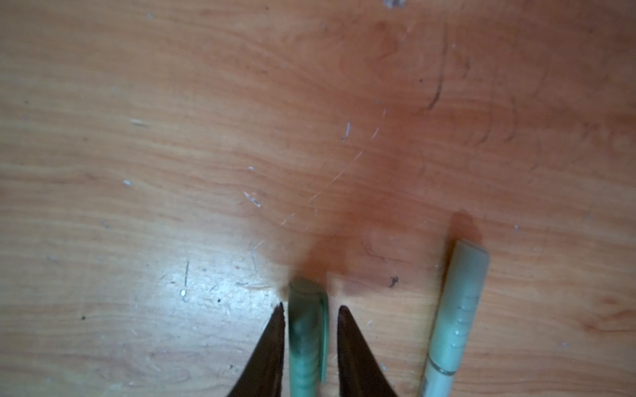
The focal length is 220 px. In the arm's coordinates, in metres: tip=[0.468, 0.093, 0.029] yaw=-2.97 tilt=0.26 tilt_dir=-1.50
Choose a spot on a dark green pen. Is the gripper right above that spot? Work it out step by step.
Dark green pen: at (306, 344)
Going straight down, the gripper lands at: (312, 320)
Gap right in the picture ≈ -0.004 m
Gap up in the picture ≈ -0.009 m
Picture right, in the arm's axes = (cos(yaw), sin(yaw)) = (cos(-2.97), sin(-2.97)) = (-0.985, -0.171)
Picture up, in the arm's axes = (-sin(yaw), cos(yaw)) = (0.171, -0.985)
Move = gap right · picture right + gap up · picture up = -0.004 · (-0.985, -0.171) + (-0.009) · (0.171, -0.985) = (0.002, 0.010) m
Goal = tip + move = (0.468, 0.093) + (0.002, 0.010) = (0.470, 0.103) m
Distance to move = √(0.002² + 0.010²) = 0.010 m
Lined up (within 0.02 m)? 0.010 < 0.02, so yes
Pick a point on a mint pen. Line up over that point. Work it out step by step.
Mint pen: at (454, 316)
Going straight down, the gripper lands at: (312, 320)
Gap right in the picture ≈ 0.061 m
Gap up in the picture ≈ 0.002 m
Picture right, in the arm's axes = (cos(yaw), sin(yaw)) = (cos(-2.97), sin(-2.97)) = (-0.985, -0.171)
Picture up, in the arm's axes = (-sin(yaw), cos(yaw)) = (0.171, -0.985)
Move = gap right · picture right + gap up · picture up = 0.061 · (-0.985, -0.171) + 0.002 · (0.171, -0.985) = (-0.060, -0.012) m
Goal = tip + move = (0.468, 0.093) + (-0.060, -0.012) = (0.408, 0.081) m
Distance to move = √((-0.060)² + (-0.012)²) = 0.061 m
Lined up before moving (within 0.02 m)? 0.061 ≥ 0.02, so no
